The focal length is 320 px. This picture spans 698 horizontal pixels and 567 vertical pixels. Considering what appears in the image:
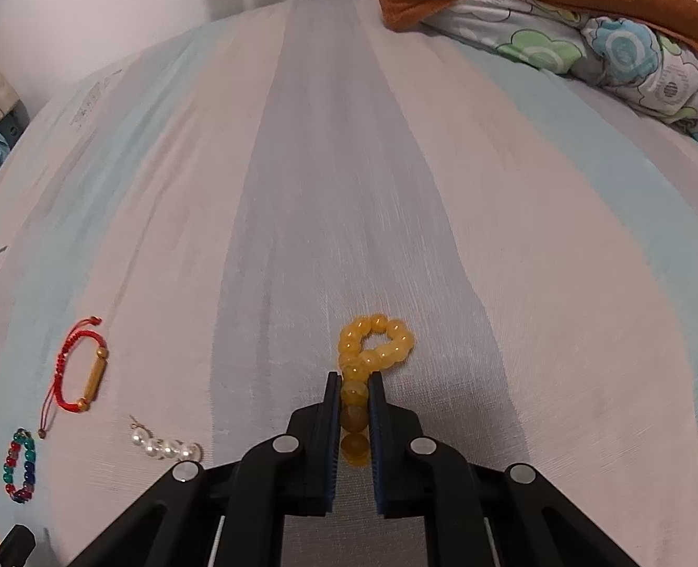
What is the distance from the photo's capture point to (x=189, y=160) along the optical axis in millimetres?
283

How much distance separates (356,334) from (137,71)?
851 mm

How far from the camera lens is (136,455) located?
133mm

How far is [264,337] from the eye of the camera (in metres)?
0.167

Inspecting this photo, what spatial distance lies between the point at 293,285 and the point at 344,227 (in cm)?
5.1

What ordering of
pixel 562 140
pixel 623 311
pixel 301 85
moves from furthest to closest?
pixel 301 85 > pixel 562 140 > pixel 623 311

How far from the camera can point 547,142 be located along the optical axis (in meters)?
0.251

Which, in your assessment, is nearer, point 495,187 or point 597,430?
point 597,430

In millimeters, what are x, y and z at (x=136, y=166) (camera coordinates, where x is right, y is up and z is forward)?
(-249, 141, 300)

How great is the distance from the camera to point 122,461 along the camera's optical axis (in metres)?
0.131

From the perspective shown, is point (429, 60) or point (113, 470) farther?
point (429, 60)

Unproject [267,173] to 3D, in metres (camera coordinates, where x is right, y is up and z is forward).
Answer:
(-0.067, 0.091, 0.249)

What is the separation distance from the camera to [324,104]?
310mm

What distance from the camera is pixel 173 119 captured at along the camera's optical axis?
350mm

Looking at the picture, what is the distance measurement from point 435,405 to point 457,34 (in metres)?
0.599

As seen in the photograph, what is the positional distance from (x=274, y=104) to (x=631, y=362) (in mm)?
407

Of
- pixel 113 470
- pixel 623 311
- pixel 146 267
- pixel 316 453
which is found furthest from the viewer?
pixel 146 267

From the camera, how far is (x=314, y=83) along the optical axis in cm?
34.7

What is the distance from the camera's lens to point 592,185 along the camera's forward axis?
213 millimetres

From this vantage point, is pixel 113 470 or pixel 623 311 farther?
pixel 623 311

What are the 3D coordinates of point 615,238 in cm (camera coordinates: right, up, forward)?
(20.1, 3.9, 18.0)

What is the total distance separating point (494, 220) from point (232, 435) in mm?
203

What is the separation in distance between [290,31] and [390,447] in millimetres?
684
